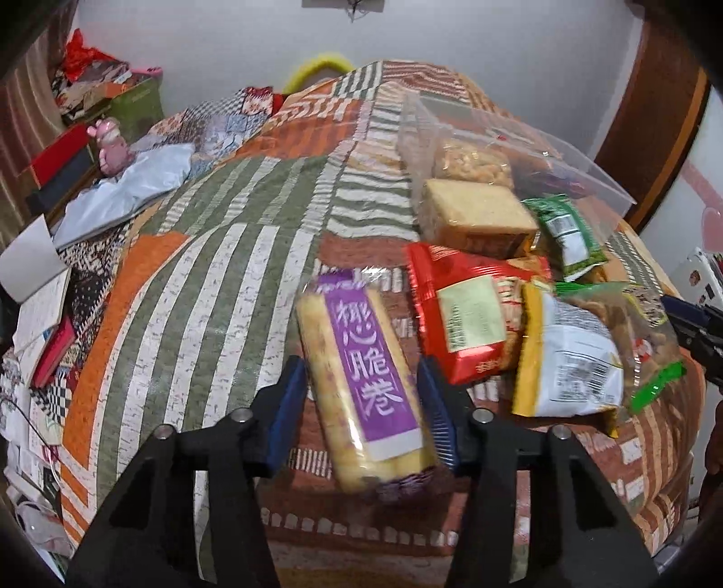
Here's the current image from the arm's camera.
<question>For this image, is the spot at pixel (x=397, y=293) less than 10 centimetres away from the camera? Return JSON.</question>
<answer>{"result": false}</answer>
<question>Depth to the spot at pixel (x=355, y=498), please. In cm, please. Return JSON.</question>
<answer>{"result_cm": 9.2}</answer>
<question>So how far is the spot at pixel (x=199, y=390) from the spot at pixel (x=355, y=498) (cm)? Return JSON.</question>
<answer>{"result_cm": 9.1}</answer>
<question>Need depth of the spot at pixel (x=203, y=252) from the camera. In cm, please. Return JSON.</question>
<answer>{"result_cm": 16.0}</answer>
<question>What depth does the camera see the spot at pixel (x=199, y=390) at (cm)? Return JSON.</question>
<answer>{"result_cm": 11.6}</answer>
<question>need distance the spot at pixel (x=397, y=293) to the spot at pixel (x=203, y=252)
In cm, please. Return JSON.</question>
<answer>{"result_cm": 12.8}</answer>
